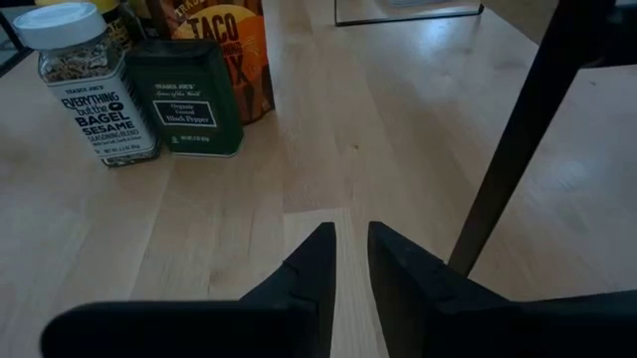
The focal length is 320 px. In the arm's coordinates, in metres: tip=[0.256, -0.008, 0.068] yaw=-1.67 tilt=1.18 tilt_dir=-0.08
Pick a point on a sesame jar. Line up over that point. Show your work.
Sesame jar: at (88, 84)
Going straight down, the gripper lands at: (349, 330)
Offset right in the picture: about -0.161 m
Offset up in the picture: about 0.126 m
Picture right, in the arm's axes = (cos(yaw), sin(yaw)) = (cos(-1.67), sin(-1.67)) = (-0.099, -0.995)
Picture up, in the arm's axes = (-sin(yaw), cos(yaw)) = (0.995, -0.099)
Move = offset right * picture right + offset up * picture up = -0.161 * (-0.099, -0.995) + 0.126 * (0.995, -0.099) = (0.141, 0.148) m
Target = tip + move = (0.256, -0.008) + (0.141, 0.148) = (0.397, 0.140) m
Distance to move = sqrt(0.141^2 + 0.148^2) = 0.204 m
Lined up already (within 0.02 m)? 0.204 >= 0.02, so no
